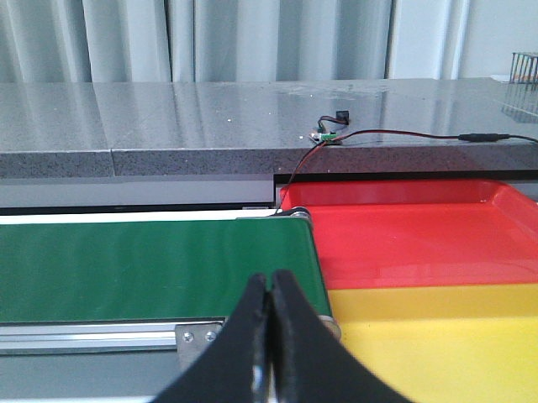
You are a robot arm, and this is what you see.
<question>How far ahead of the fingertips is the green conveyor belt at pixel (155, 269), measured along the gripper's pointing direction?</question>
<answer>About 0.205 metres along the axis.</answer>
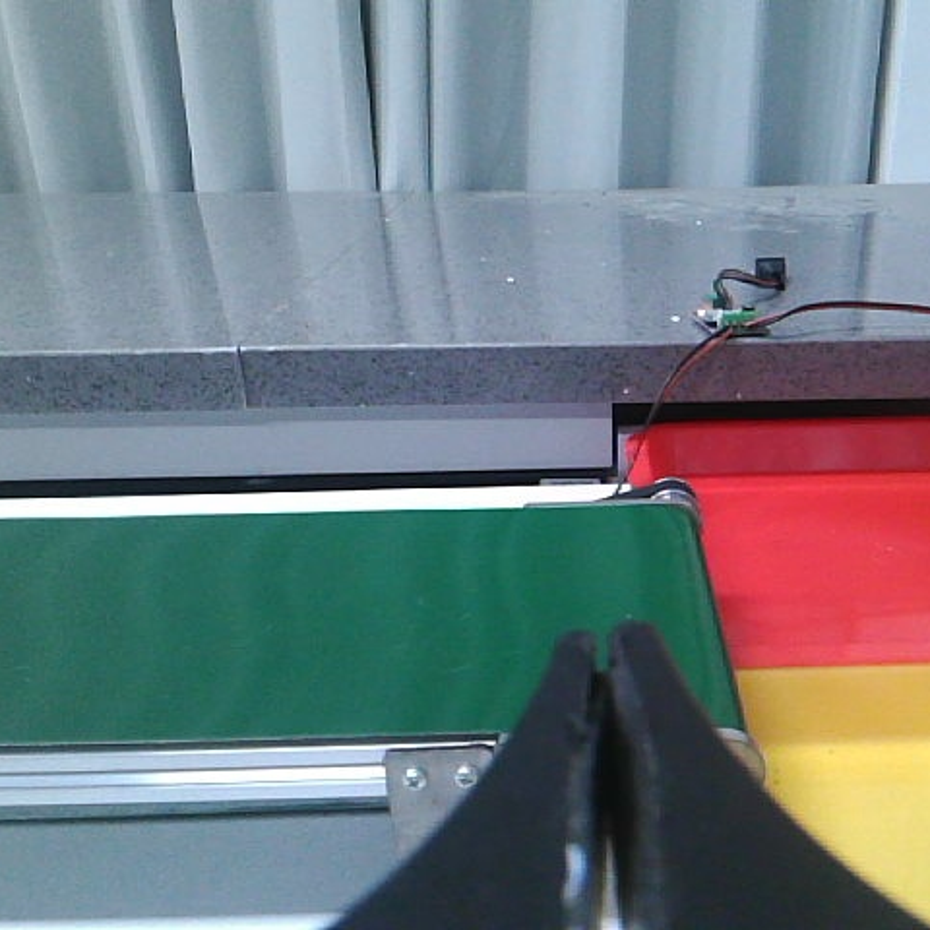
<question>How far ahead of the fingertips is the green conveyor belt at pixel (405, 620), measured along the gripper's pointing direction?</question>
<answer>About 0.206 metres along the axis.</answer>
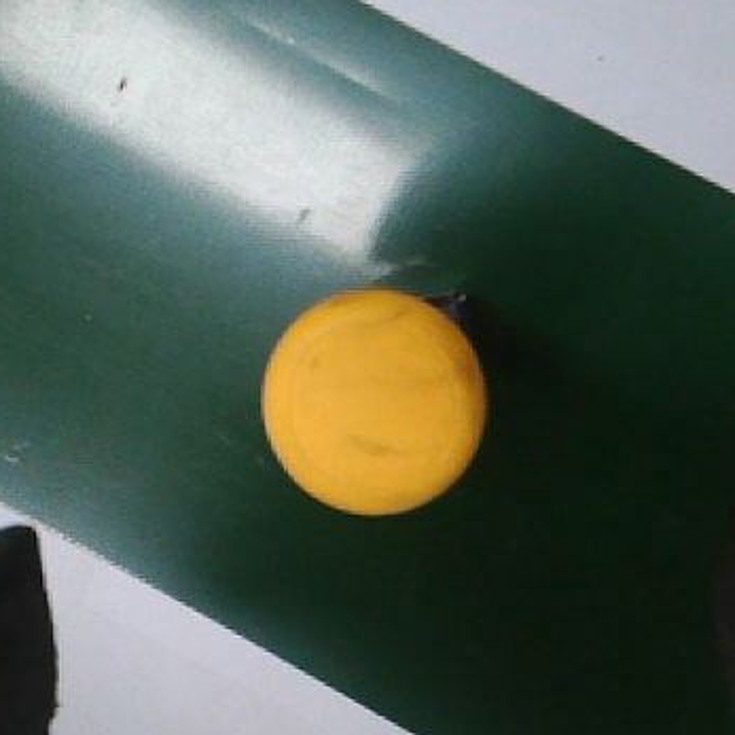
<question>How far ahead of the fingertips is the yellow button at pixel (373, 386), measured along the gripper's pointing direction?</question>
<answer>About 0.040 metres along the axis.</answer>
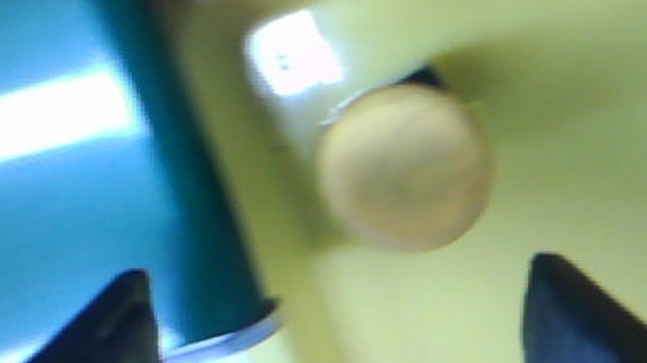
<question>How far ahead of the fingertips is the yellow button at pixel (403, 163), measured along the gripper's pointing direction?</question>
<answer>About 0.057 metres along the axis.</answer>
